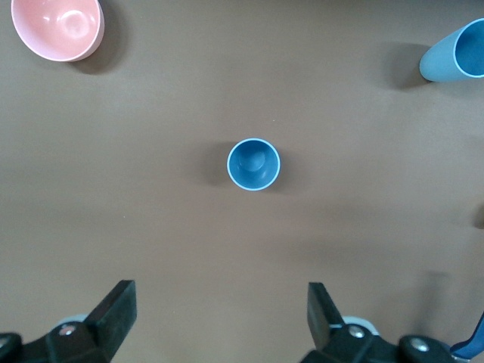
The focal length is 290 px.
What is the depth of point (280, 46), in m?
0.51
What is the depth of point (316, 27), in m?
0.50
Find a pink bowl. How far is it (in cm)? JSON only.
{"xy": [57, 26], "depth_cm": 49.2}
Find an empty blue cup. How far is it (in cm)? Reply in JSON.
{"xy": [254, 163], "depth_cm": 54.0}
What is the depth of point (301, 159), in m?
0.54
